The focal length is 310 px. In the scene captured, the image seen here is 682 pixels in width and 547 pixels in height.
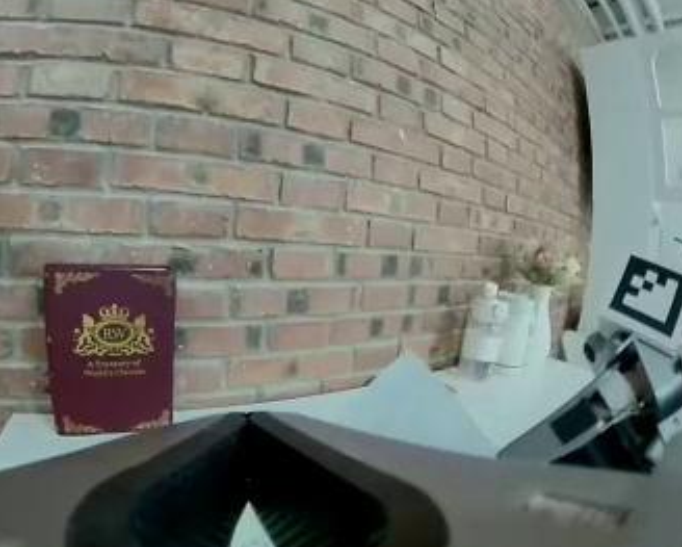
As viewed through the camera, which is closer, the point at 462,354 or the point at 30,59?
the point at 30,59

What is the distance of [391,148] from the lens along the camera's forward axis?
0.568 meters

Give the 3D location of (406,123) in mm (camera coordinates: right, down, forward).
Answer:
(136, -281, 583)

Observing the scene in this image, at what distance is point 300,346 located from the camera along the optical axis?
51.4cm

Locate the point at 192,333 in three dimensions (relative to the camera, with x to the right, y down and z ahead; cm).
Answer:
(-20.3, 8.9, 40.2)

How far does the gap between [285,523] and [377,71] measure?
63.3 centimetres

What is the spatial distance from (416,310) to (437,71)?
50.7cm

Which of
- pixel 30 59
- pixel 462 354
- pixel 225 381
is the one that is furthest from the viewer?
pixel 462 354

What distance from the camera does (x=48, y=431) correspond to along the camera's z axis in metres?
0.260

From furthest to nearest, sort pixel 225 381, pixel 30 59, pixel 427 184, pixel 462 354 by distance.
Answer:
pixel 462 354 → pixel 427 184 → pixel 225 381 → pixel 30 59

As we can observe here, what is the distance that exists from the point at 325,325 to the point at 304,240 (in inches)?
5.97

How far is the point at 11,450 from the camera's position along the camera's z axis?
20.6 cm

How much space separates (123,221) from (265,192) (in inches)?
8.01

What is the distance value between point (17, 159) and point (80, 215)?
111 millimetres

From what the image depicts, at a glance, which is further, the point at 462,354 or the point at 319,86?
the point at 462,354

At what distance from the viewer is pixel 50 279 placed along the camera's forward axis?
0.796ft

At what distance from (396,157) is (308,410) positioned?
0.467m

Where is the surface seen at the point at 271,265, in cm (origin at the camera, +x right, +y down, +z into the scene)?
(-10.2, -1.2, 46.0)

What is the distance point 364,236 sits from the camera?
1.831 ft

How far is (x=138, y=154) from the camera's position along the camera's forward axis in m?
0.320

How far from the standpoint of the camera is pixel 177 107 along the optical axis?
0.340 m

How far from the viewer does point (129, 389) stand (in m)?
0.315
